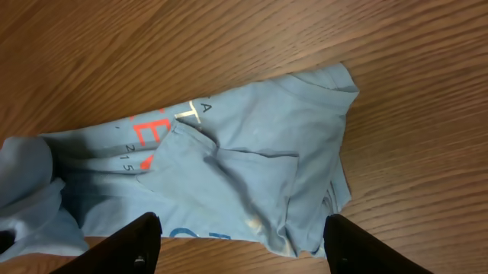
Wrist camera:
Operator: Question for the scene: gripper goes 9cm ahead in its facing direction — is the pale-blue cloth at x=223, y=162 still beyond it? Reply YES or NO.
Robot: YES.
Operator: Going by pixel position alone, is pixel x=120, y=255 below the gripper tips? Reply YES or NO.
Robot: YES.
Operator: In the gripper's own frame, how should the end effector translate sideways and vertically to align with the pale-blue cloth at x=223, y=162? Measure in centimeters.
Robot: left by 2.4 / down by 8.2
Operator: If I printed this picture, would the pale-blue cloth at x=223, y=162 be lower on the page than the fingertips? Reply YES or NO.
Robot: NO.
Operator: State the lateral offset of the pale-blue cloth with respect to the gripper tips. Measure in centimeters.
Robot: left by 2.4
